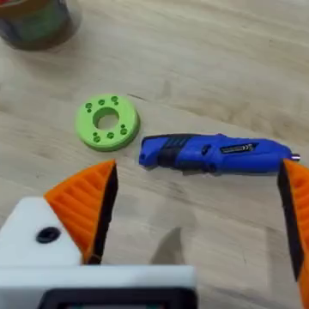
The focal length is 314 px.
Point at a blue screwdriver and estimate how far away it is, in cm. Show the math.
Location: (212, 154)
Opposite edges: (219, 134), (219, 174)
Apparent size = 174 - 134 = 40 px
Physical size ≈ 5.4 cm
Depth = focal length * physical size / apparent size = 314 * 5.4 / 40 = 42.4 cm
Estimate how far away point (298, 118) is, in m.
0.481
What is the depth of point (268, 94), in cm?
49.7
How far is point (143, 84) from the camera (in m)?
0.502
